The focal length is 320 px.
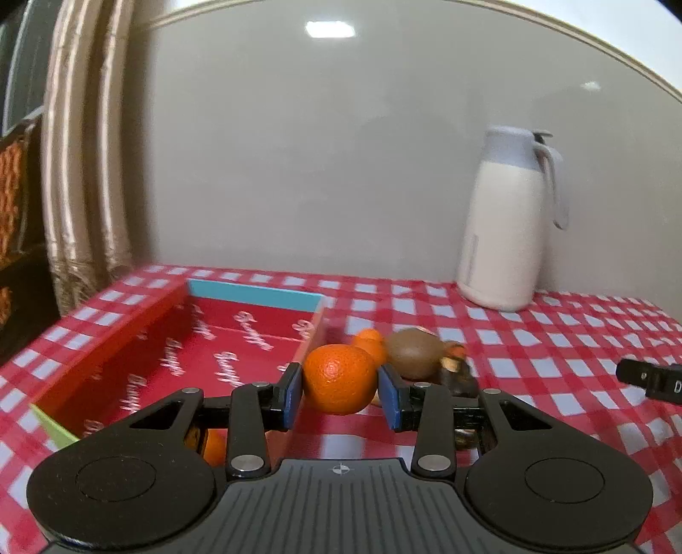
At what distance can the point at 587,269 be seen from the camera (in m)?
0.504

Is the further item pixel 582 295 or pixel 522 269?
pixel 582 295

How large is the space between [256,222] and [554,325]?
527 millimetres

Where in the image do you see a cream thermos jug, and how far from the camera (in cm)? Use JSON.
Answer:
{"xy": [510, 221], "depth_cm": 37.8}

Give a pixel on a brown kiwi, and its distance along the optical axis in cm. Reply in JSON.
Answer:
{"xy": [416, 353], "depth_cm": 27.7}

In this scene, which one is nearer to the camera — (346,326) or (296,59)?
(346,326)

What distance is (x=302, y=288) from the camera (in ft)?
1.566

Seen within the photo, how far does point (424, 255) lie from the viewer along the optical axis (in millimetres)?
546

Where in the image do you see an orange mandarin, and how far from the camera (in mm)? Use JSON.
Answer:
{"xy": [340, 380], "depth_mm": 132}

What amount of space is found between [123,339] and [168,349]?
68 millimetres

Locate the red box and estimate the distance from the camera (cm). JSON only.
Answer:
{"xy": [149, 353], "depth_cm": 27.3}

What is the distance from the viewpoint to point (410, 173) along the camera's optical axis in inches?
19.51

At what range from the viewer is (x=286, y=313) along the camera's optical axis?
1.098ft

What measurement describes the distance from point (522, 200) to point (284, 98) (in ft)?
1.351

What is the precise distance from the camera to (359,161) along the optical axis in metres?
0.498

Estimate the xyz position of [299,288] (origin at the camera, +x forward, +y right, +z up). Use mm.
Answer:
(477, -62, 7)

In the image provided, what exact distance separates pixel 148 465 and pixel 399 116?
54.2 cm

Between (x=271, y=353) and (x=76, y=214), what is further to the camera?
(x=76, y=214)

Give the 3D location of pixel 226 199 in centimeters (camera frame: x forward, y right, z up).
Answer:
(54.8, -21.1, 17.5)

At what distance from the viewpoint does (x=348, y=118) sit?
0.471 m

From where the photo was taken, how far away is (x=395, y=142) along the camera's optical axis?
1.568ft
